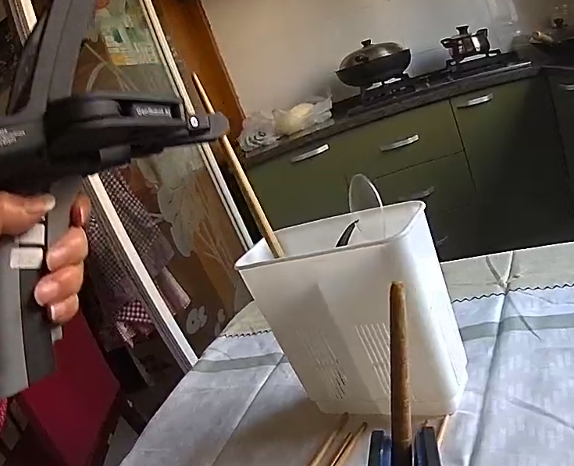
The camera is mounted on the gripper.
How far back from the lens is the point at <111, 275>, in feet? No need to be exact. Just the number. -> 4
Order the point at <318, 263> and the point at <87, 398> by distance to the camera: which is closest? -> point at <318, 263>
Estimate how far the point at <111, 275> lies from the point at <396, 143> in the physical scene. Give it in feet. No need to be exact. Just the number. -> 4
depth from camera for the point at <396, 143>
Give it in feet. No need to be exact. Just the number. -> 6
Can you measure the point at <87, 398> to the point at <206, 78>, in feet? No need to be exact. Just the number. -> 5
